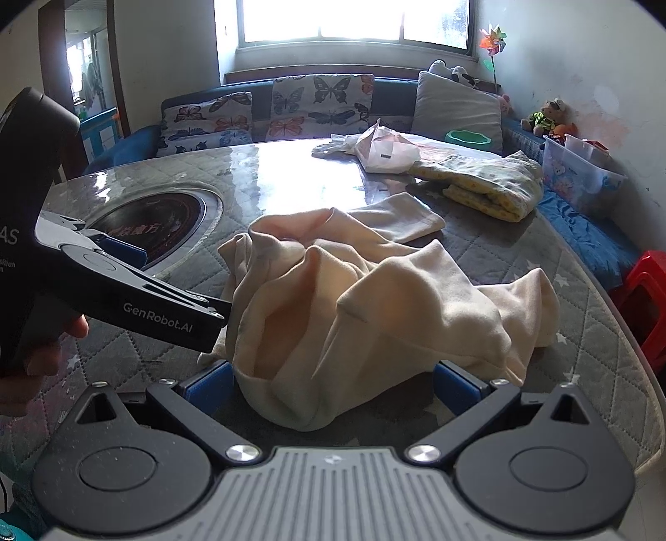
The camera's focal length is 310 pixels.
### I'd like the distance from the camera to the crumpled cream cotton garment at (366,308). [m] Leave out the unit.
0.17

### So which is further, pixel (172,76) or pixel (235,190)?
pixel (172,76)

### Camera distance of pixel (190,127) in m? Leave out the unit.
1.58

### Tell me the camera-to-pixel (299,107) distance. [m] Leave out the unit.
1.61

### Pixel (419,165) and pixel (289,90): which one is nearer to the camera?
pixel (419,165)

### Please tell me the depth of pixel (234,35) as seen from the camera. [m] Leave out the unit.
1.79

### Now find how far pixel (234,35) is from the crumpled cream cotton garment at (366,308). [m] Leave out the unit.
2.75

